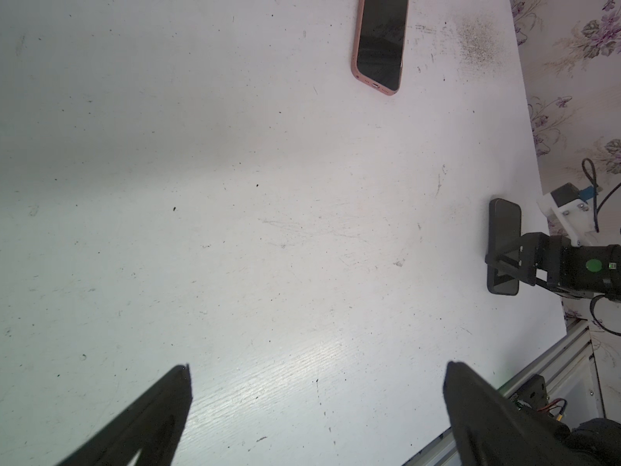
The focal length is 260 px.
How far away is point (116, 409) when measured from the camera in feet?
0.718

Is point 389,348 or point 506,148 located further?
point 506,148

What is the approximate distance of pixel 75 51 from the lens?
22.1 cm

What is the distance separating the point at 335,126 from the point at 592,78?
55.9 cm

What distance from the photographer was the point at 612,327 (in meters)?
0.526

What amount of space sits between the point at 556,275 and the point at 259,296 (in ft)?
1.246

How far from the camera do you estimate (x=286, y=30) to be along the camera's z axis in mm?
300

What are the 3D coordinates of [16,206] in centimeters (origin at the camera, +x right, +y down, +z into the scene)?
(-21.7, -1.9, 20.1)

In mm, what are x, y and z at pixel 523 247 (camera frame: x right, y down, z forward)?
(307, 20, 365)

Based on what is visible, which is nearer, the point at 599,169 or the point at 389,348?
the point at 389,348

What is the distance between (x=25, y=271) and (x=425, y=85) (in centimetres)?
49.0

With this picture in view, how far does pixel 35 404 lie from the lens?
20.1cm

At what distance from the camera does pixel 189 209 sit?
24.8 centimetres

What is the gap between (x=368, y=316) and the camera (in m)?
0.323

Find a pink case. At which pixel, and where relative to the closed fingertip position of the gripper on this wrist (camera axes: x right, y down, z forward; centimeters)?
(380,43), offset (9.2, -28.7, 24.9)

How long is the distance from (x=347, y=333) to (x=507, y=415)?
0.252 metres

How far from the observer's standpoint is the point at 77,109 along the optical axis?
0.719ft

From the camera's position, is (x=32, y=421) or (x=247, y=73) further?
(x=247, y=73)
